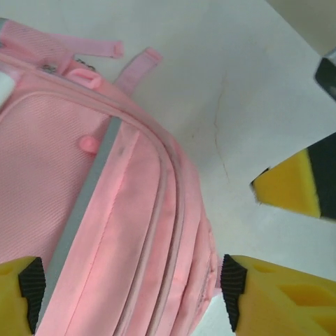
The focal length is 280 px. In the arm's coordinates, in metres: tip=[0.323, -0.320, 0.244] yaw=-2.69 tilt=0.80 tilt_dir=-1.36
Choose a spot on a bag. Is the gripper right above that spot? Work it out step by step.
Bag: at (108, 211)
Where the gripper would land: (94, 265)
Gap right in the image ≈ 0.009 m
Gap up in the image ≈ 0.039 m
Image right, in the arm's axes = (cos(yaw), sin(yaw)) = (cos(-2.69), sin(-2.69)) = (-0.900, -0.436)
Image up, in the arm's axes = (-sin(yaw), cos(yaw)) = (0.436, -0.900)
Move = gap right × image right + gap up × image up = 0.009 × (-0.900, -0.436) + 0.039 × (0.436, -0.900) = (0.009, -0.039) m
Goal = tip + move = (0.323, -0.320) + (0.009, -0.039) = (0.332, -0.359) m
Length of the move = √(0.009² + (-0.039)²) = 0.040 m
Lined up (within 0.02 m)? 0.040 ≥ 0.02, so no
